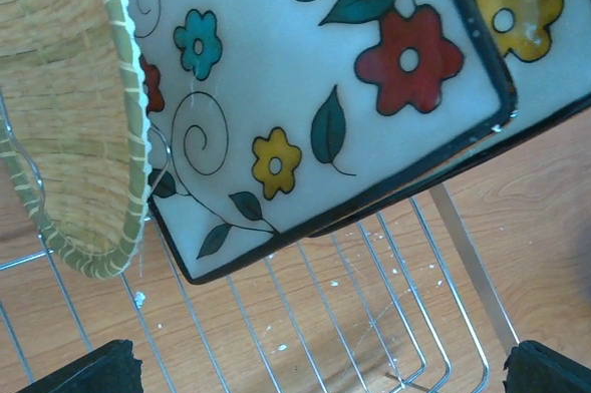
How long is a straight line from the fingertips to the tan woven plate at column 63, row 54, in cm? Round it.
That's about 19 cm.

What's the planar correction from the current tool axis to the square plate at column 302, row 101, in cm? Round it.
You'd move 1 cm left and 5 cm up.

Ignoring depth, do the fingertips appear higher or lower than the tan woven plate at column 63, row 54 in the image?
In the image, the fingertips appear lower than the tan woven plate at column 63, row 54.

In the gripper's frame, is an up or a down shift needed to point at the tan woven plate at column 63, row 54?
The gripper should go up.

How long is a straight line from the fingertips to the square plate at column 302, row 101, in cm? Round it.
That's about 12 cm.

